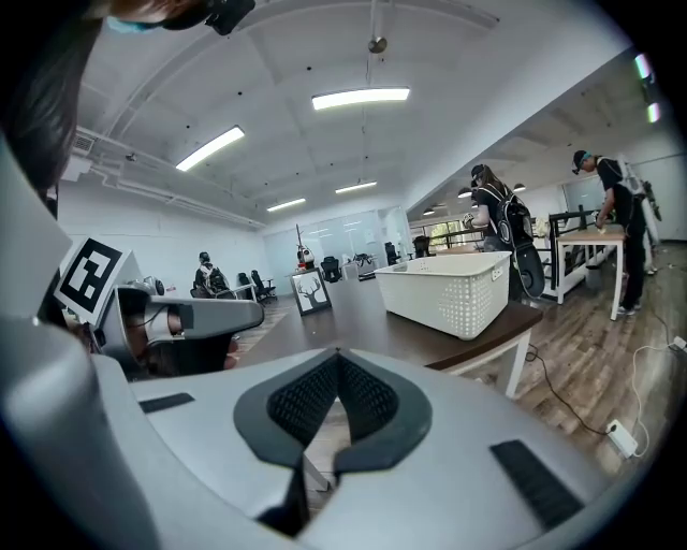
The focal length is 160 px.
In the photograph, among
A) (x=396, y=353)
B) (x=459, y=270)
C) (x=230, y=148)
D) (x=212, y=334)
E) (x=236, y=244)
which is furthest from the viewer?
(x=236, y=244)

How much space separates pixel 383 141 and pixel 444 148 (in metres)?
1.473

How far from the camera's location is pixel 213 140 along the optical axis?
143.1 centimetres

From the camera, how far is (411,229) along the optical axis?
5183 millimetres

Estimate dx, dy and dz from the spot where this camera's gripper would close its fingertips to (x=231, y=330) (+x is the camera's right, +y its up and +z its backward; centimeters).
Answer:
(-8.8, 0.2, -1.3)

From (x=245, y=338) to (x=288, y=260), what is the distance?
3357 mm

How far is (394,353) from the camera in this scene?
0.307 meters

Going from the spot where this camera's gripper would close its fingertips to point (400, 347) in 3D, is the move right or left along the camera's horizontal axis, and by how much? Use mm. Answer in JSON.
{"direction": "right", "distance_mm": 137}

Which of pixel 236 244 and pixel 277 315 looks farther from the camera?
pixel 236 244

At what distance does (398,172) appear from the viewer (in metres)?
4.785

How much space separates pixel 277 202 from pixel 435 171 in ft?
15.563

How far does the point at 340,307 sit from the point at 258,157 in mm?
4155

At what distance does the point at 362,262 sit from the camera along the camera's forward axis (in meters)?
4.288

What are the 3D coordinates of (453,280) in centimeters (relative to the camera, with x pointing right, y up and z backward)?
(21.2, -1.9, -27.2)

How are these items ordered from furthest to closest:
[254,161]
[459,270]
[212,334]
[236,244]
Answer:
1. [236,244]
2. [254,161]
3. [459,270]
4. [212,334]

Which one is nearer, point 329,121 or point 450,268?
point 450,268

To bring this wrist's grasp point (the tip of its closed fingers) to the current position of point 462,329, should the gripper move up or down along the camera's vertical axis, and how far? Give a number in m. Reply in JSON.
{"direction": "down", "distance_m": 0.065}

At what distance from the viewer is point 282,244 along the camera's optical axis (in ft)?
17.758

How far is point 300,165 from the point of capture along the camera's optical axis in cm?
384.0

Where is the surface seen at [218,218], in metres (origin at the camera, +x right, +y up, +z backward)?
(-3.437, 1.458, -3.798)

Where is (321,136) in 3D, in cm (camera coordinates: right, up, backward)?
(-43.3, 291.8, -294.4)

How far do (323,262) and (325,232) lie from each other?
135.9 cm

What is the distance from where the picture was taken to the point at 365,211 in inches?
205.00

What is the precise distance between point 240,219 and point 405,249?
5298 mm

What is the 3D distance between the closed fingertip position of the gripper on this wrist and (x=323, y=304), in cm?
65.2

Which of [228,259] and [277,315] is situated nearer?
[277,315]

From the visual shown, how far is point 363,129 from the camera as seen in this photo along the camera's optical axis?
111.13 inches
